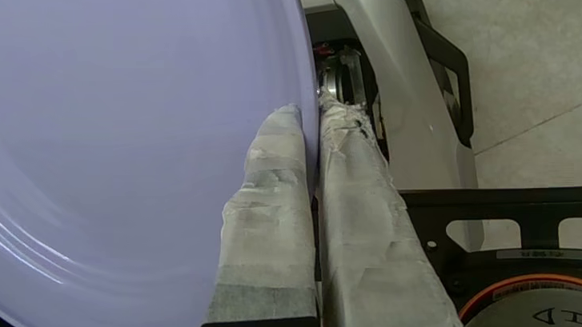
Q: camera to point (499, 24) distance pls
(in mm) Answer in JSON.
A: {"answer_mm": 967}
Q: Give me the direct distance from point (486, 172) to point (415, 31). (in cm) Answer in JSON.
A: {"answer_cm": 42.3}
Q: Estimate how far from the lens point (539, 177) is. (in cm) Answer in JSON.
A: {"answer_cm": 106.9}
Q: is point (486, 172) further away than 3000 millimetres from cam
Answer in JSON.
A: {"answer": false}
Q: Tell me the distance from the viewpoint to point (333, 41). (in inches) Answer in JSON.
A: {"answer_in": 32.1}
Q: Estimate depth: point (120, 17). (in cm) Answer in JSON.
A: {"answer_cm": 15.9}
